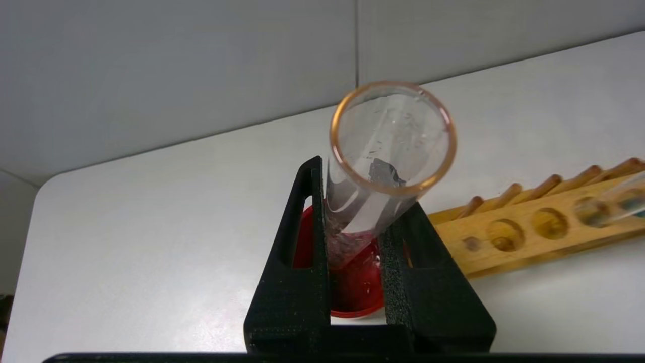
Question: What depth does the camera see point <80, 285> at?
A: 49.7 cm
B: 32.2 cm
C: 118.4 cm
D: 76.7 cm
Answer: B

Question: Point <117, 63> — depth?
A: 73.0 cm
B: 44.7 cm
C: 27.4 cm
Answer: C

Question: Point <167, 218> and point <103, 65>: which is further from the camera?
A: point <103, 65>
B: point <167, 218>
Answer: B

